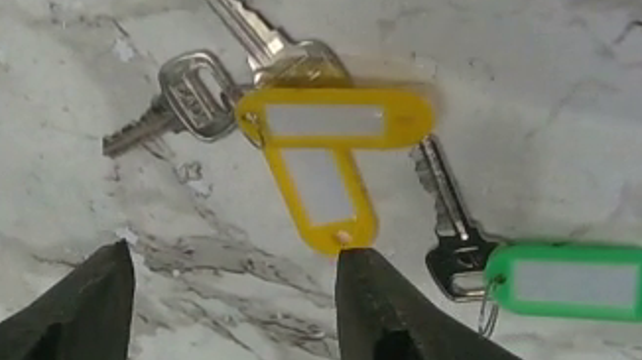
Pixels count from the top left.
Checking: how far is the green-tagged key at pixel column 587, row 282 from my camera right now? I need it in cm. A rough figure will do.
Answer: 20 centimetres.
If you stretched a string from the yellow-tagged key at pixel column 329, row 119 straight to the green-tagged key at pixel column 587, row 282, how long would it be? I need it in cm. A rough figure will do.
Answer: 8 centimetres.
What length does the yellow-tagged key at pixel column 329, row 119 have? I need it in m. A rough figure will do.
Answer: 0.05 metres.
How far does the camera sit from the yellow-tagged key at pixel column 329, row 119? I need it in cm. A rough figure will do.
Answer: 19 centimetres.
